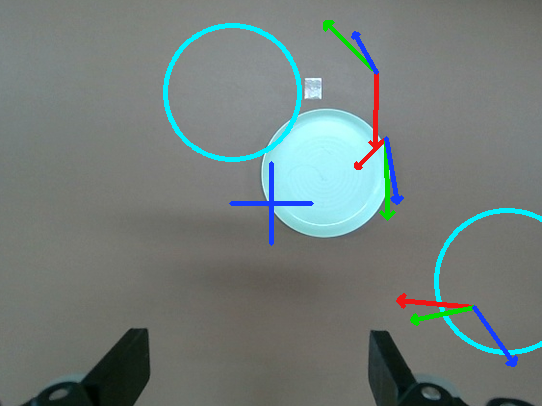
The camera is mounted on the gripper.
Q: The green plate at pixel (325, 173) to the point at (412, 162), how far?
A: about 128 millimeters
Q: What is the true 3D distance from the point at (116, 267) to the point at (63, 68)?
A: about 292 millimeters
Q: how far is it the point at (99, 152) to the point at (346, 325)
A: about 447 millimeters
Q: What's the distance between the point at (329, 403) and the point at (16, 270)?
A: about 523 millimeters
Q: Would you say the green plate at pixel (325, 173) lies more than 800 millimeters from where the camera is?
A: no
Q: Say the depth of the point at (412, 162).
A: about 535 millimeters
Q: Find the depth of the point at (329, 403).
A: about 598 millimeters
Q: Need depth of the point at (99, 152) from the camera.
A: about 537 millimeters
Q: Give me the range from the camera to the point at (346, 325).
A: about 576 millimeters
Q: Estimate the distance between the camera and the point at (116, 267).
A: about 564 millimeters
